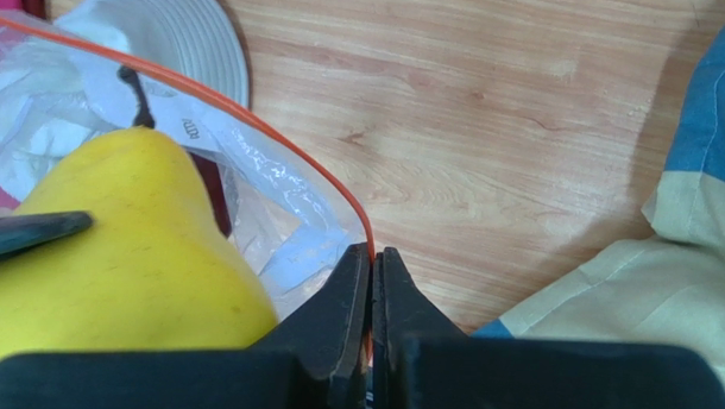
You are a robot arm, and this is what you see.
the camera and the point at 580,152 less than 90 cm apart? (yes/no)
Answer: Yes
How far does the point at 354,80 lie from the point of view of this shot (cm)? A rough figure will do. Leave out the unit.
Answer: 43
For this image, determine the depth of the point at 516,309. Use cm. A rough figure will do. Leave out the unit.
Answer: 38
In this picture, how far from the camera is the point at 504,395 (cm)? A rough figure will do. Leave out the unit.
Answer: 3
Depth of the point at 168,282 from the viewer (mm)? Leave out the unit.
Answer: 78
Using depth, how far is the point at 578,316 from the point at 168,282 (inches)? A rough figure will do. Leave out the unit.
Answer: 12
